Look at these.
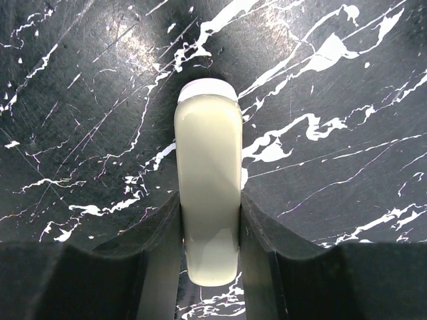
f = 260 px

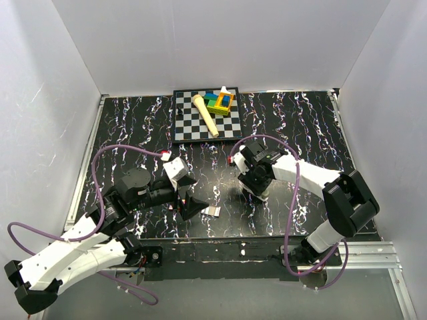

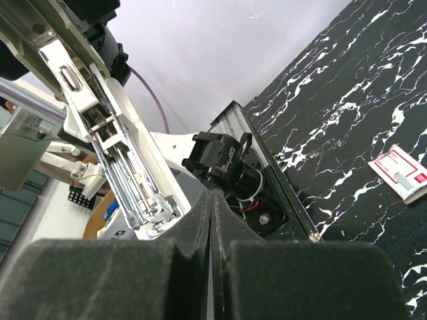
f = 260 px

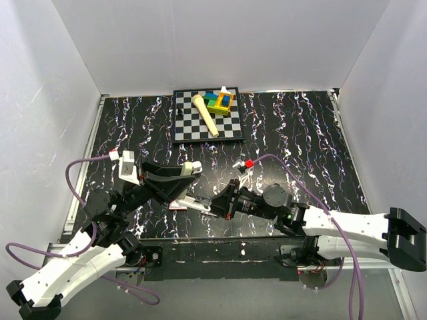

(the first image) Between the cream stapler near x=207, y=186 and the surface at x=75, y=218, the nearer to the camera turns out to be the cream stapler near x=207, y=186.
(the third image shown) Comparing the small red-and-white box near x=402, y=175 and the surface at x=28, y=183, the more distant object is the surface at x=28, y=183.
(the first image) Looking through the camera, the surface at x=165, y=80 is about 13.4 cm away.
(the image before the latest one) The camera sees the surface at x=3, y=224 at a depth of 197.8 cm.
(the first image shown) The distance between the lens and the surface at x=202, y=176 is 11.5 cm.
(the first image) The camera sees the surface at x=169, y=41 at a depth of 12.3 cm.
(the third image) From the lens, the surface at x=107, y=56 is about 24.2 cm away.
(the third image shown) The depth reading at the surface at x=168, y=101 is 68.9 cm.
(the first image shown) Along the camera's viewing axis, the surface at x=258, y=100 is 14.3 cm out.
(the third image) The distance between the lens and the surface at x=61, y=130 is 47.8 cm.
